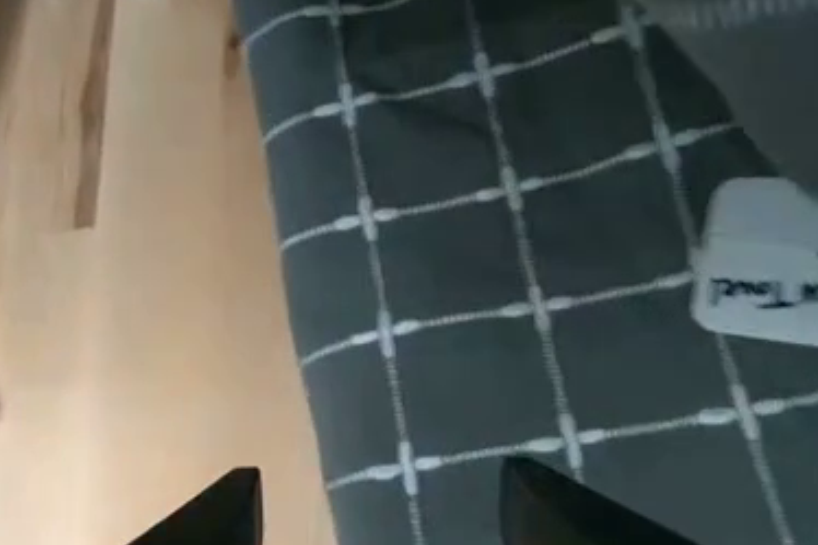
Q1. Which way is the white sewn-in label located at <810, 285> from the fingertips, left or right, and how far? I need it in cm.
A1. right 8.5

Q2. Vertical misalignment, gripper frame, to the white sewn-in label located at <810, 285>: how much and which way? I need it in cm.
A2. up 2.6

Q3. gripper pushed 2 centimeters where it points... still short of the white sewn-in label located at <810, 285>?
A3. Yes

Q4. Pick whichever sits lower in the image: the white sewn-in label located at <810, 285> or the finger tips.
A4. The finger tips

